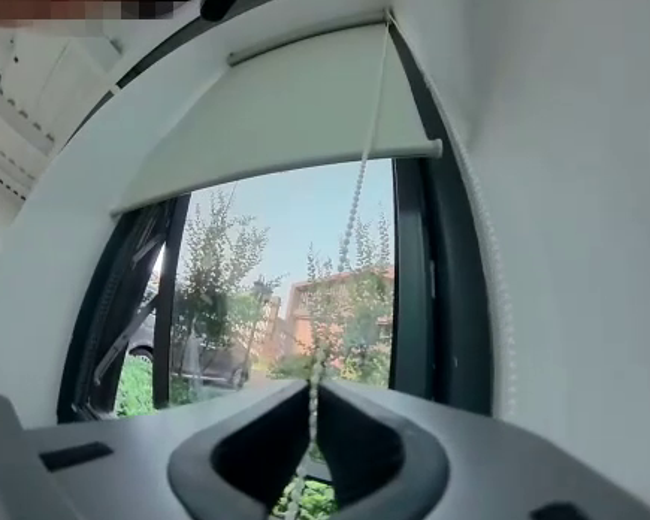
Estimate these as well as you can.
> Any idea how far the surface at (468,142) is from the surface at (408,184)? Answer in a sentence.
That's roughly 101 mm.
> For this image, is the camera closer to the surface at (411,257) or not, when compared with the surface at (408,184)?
yep
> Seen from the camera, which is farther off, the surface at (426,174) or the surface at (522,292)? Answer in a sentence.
The surface at (426,174), it's more distant.
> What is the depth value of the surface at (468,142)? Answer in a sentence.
The camera is 219 mm from the surface at (468,142).
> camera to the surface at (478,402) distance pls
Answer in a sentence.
I'd say 143 mm.
